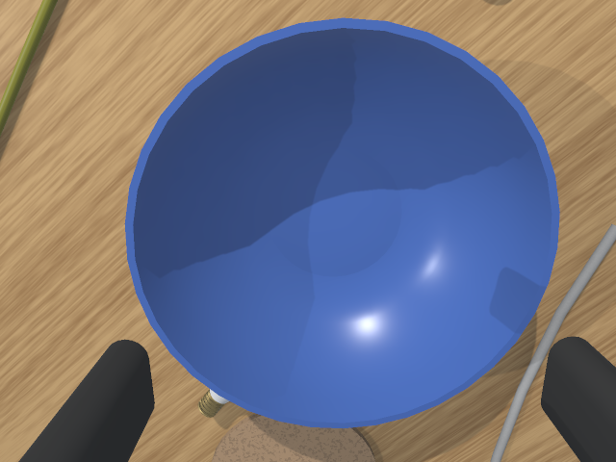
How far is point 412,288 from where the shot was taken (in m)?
0.229

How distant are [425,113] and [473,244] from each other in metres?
0.064

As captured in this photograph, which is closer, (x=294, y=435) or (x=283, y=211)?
(x=283, y=211)

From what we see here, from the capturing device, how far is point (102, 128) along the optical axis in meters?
0.215

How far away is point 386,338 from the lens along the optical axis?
8.90 inches

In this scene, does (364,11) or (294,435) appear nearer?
(364,11)

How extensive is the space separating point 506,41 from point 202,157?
144 mm

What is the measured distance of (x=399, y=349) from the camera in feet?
0.724

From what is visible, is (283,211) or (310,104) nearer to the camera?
(310,104)

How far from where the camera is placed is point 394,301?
0.231 metres

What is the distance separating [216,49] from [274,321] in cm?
13.0

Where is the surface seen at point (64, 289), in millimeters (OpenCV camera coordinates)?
(-127, 31, 241)

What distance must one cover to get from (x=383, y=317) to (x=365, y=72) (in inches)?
4.64

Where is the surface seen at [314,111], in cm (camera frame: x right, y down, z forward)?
(0.3, -5.3, 20.3)

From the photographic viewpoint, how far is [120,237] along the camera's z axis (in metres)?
0.232

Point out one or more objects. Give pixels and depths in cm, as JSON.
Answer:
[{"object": "bowl", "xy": [342, 223], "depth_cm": 22.6}]

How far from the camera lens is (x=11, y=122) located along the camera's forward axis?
21.4 cm

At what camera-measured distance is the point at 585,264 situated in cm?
23.9
